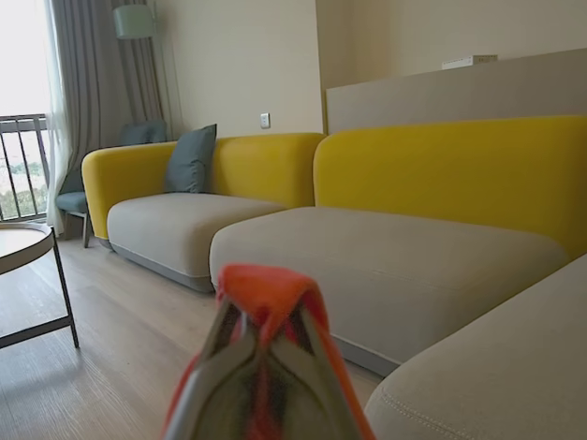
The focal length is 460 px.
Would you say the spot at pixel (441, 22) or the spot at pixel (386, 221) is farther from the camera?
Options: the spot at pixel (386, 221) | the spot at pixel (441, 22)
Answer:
the spot at pixel (441, 22)
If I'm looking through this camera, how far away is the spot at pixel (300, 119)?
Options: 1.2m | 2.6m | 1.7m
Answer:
2.6m
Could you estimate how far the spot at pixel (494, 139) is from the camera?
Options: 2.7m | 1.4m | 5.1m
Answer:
1.4m
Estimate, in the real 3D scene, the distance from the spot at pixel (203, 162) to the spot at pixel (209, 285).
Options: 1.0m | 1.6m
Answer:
1.0m
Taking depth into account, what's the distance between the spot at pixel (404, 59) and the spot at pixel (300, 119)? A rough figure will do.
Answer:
0.6m
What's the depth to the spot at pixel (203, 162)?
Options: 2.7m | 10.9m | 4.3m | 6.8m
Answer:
2.7m
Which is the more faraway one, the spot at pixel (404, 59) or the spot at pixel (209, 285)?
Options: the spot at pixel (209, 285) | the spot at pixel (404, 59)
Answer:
the spot at pixel (404, 59)
